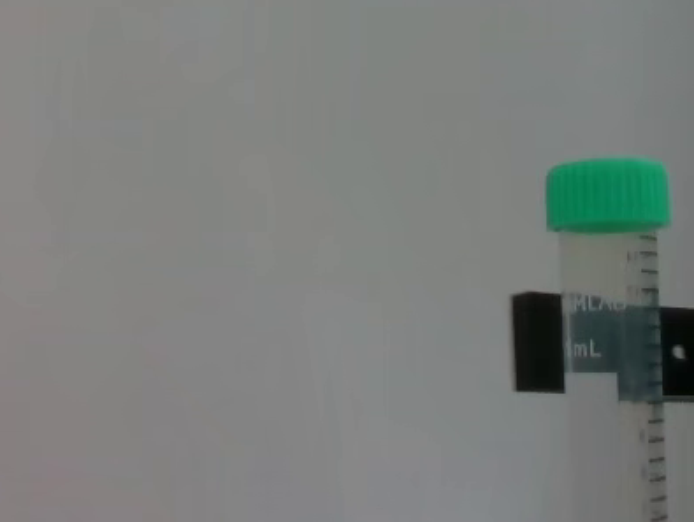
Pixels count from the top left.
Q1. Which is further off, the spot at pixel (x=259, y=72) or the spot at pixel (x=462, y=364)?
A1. That's the spot at pixel (x=462, y=364).

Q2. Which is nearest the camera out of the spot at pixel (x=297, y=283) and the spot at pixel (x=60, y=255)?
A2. Looks like the spot at pixel (x=60, y=255).

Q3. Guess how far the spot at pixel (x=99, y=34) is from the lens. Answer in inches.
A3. 18.6 inches, roughly.

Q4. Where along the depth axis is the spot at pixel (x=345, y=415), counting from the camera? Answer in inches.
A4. 24.8 inches or so.

